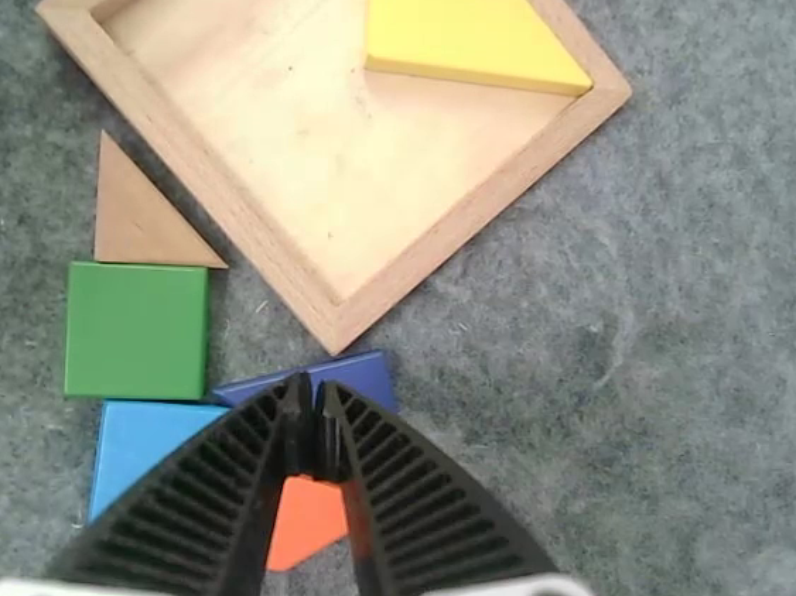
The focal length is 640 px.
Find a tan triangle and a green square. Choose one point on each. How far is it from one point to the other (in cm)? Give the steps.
Tan triangle: pixel (142, 229), depth ≈ 18.1 cm
Green square: pixel (135, 315), depth ≈ 17.8 cm
Gap across the image ≈ 2.4 cm
Depth gap = 18.1 - 17.8 = 0.3 cm
Distance = √(gap across the image² + depth gap²) = √(2.4² + 0.3²) = 2.4 cm
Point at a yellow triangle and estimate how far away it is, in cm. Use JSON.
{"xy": [450, 17], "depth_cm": 19.7}
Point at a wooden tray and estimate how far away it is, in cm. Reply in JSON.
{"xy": [348, 177], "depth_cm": 19.6}
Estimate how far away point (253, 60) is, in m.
0.194
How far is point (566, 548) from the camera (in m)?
0.199
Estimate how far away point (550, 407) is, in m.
0.202
